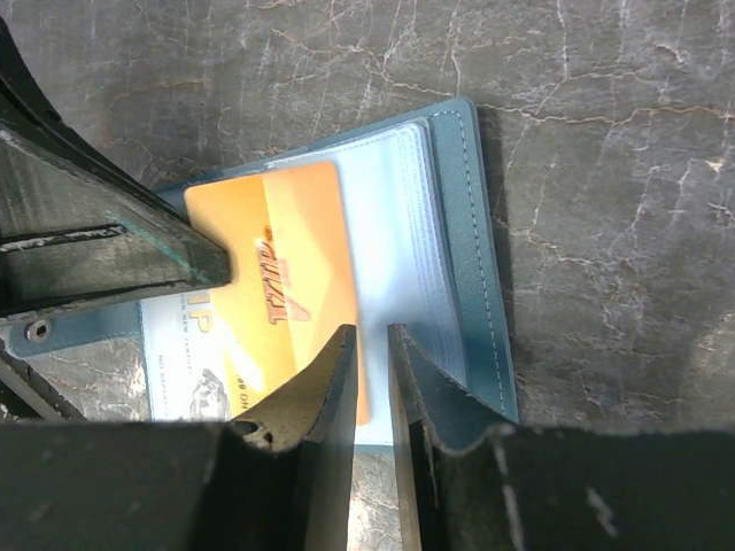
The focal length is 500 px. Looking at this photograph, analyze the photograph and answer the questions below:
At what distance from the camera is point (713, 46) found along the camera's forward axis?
0.373 ft

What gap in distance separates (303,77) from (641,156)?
11.1 cm

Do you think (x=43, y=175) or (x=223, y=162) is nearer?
(x=43, y=175)

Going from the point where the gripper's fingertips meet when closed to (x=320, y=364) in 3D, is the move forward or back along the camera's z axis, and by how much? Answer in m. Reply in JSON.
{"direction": "back", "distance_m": 0.041}

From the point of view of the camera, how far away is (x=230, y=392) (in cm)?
17.9

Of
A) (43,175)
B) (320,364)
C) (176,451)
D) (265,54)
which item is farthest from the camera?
(265,54)

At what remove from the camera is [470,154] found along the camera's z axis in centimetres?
13.7

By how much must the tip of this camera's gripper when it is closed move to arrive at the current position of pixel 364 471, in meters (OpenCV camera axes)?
(-0.003, 0.049, 0.018)

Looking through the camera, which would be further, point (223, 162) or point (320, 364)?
point (223, 162)

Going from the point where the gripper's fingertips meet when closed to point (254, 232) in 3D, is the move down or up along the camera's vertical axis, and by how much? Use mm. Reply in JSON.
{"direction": "up", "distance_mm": 32}

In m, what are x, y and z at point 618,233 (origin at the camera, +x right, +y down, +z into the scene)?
(0.064, -0.011, 0.125)

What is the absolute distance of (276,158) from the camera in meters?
0.18

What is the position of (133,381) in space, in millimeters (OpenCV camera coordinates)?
(-107, 49, 229)

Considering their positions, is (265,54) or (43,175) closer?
(43,175)

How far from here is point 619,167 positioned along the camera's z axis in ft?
0.41

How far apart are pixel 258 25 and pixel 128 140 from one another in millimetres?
84

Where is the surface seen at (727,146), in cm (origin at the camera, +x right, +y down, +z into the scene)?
(8.4, -3.0, 11.3)

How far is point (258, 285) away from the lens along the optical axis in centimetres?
16.7

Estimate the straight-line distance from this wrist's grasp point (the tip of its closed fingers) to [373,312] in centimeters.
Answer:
0.7

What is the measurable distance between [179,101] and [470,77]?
0.12 m

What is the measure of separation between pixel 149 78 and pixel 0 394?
0.701 ft

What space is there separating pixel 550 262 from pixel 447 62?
66mm

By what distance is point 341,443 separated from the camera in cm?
9.3

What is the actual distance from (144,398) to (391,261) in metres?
0.15

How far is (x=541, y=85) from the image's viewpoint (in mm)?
133

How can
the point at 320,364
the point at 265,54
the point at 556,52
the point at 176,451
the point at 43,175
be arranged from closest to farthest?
the point at 176,451 → the point at 320,364 → the point at 556,52 → the point at 43,175 → the point at 265,54

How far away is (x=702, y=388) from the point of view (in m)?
0.12
